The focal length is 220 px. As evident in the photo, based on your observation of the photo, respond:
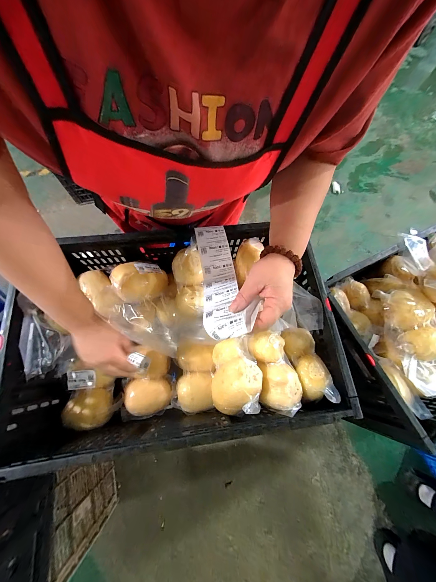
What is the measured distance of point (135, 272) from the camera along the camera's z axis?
18.81 inches

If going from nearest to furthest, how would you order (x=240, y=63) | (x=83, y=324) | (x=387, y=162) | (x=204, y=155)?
(x=240, y=63) < (x=204, y=155) < (x=83, y=324) < (x=387, y=162)

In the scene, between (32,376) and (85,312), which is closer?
(85,312)

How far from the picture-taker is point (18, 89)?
0.503ft

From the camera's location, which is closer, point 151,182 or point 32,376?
point 151,182

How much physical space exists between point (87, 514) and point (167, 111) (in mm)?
1094

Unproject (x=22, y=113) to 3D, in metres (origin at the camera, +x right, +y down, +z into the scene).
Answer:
(-0.149, -0.136, 0.167)

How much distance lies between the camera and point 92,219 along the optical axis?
1.44m

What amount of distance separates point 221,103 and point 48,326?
50.1 cm

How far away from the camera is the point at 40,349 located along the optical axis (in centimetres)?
43.4

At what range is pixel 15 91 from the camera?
0.504ft

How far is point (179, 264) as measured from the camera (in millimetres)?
473

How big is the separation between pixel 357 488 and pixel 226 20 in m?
1.51

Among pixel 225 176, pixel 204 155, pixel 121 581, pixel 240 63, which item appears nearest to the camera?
pixel 240 63

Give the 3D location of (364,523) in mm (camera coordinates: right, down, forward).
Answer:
(633, 1006, 949)

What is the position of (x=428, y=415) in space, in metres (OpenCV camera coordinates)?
(0.430, 0.253, 0.447)

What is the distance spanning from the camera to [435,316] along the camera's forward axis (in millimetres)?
497

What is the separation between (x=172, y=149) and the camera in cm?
20.7

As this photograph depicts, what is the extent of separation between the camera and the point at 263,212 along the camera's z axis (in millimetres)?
1388

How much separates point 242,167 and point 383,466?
4.952ft

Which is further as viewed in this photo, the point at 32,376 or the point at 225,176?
the point at 32,376

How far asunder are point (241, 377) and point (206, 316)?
149mm

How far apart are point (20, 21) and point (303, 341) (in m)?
0.50
